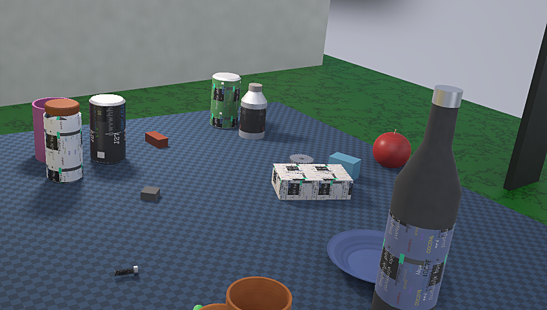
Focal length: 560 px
**Question:** Please report how much more distance separates the camera from the jar at 63,141 than from the bolt at 127,271.
A. 0.13 m B. 0.05 m C. 0.08 m D. 0.21 m
**Answer:** D. 0.21 m

**Question:** How far is it from the bolt at 127,271 over to the block at 156,139?
A. 0.47 m B. 2.16 m C. 1.30 m D. 0.78 m
**Answer:** A. 0.47 m

**Question:** Find which of the block at 156,139 and the surface at 258,290 lies farther from the camera.
A. the block at 156,139 B. the surface at 258,290
**Answer:** A. the block at 156,139

**Question:** What is the distance between the camera and the surface at 232,108?
A. 1.31 m B. 0.67 m
**Answer:** A. 1.31 m

**Question:** In the actual world, the surface at 258,290 is how far from the jar at 63,141?
A. 0.32 m B. 0.49 m C. 0.75 m D. 0.21 m
**Answer:** B. 0.49 m

**Question:** When you look at this picture and think about how far things are from the camera, which would you say is nearer, the surface at 497,275 or the surface at 25,135?
A. the surface at 497,275 B. the surface at 25,135
**Answer:** A. the surface at 497,275

**Question:** What's the distance from my viewpoint to the surface at 404,148?
A. 2.47 m B. 0.54 m C. 0.25 m D. 1.16 m
**Answer:** D. 1.16 m

**Question:** What's the depth of the surface at 100,154 in this frame?
A. 1.06 m B. 0.60 m
**Answer:** A. 1.06 m

